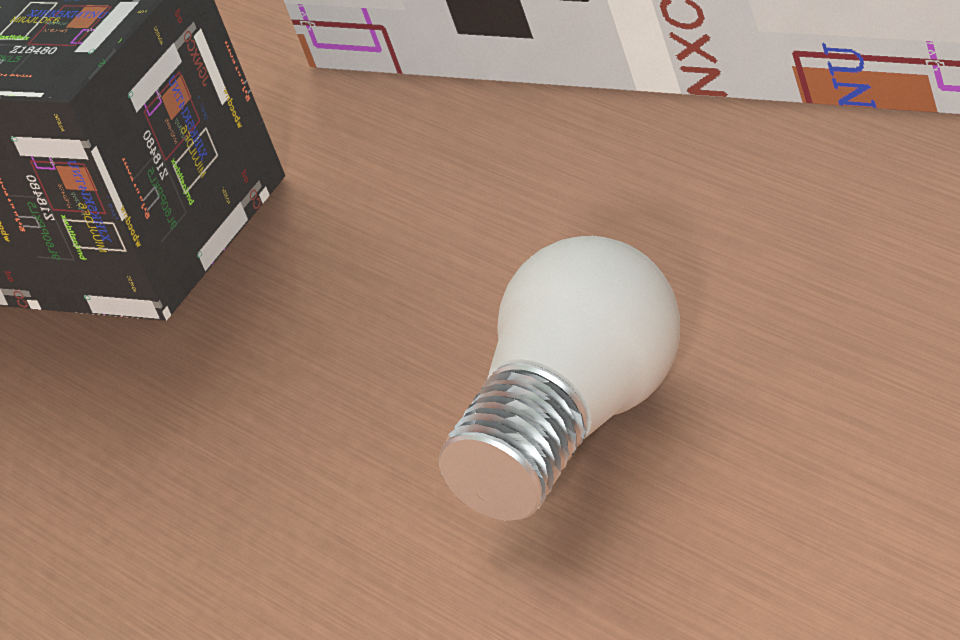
Of the spot at pixel <563, 134> and the bulb at pixel <560, 370>, which has the smaller depth? Tell me briefly. The bulb at pixel <560, 370>, it seems.
Of the spot at pixel <518, 17> and the spot at pixel <662, 285>, which has the smaller depth? Tell me briefly. The spot at pixel <662, 285>, it seems.
What depth does the camera see the spot at pixel <423, 75> at (inches)? A rough figure will do. Tell me briefly. Roughly 36 in from the viewpoint.
How far off is the spot at pixel <759, 89> from whoever took this picture (inches)? A rough figure will do. Answer in a sentence. It's roughly 33 in from the lens.
Could you estimate how far the spot at pixel <540, 27> is from the camera (inches)? A rough figure will do. Tell me briefly. Close to 35 in.
How far back from the lens is the spot at pixel <939, 45> (inches)? A rough figure will do. Tell me briefly. Close to 32 in.
